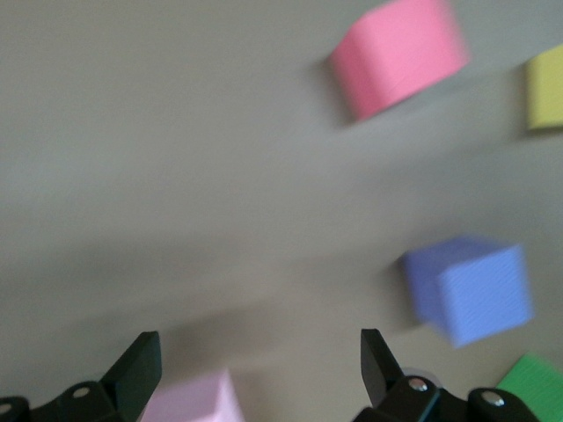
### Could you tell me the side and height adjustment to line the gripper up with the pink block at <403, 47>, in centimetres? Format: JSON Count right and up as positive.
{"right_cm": 9.1, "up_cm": 16.1}

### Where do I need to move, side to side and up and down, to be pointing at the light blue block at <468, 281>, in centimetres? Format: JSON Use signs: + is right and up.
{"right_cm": 14.4, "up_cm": 0.1}

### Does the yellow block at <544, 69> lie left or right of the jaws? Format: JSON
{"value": "right"}

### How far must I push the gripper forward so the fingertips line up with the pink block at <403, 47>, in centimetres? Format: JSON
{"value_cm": 7.9}

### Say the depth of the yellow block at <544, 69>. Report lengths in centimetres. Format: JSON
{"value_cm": 29.5}

